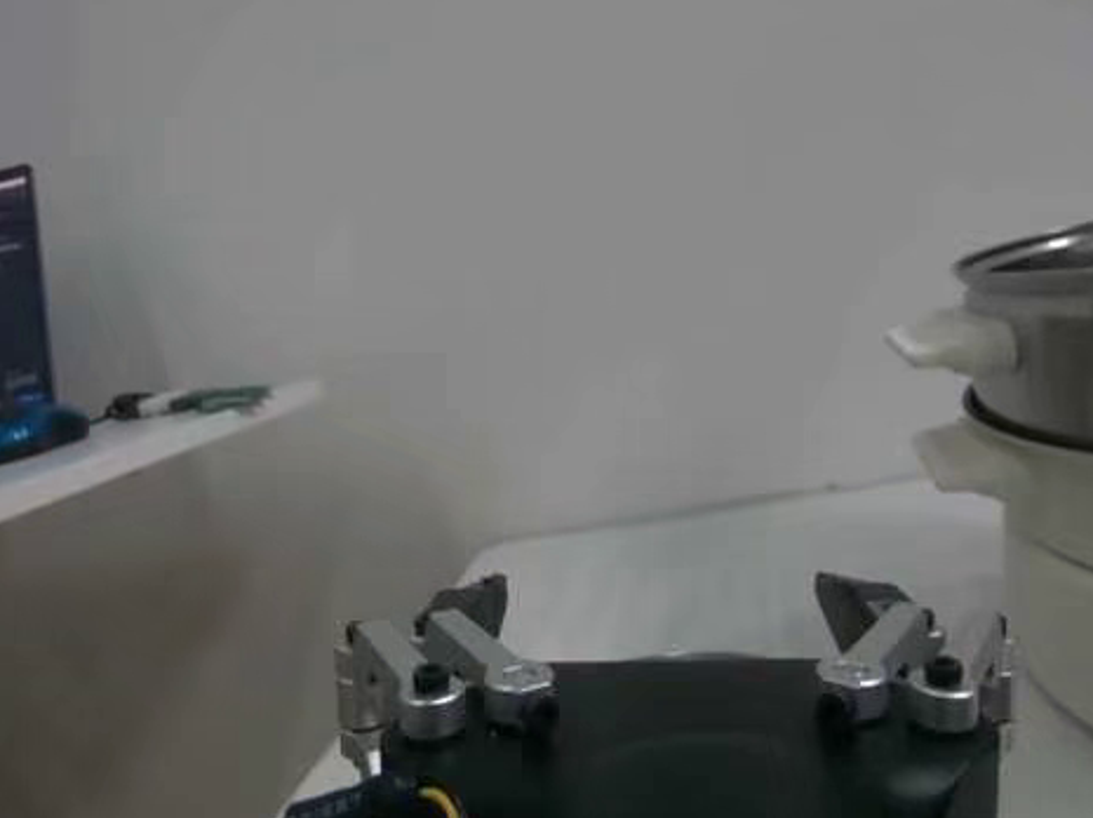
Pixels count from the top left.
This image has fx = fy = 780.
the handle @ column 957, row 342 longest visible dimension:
6 centimetres
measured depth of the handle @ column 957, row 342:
35 centimetres
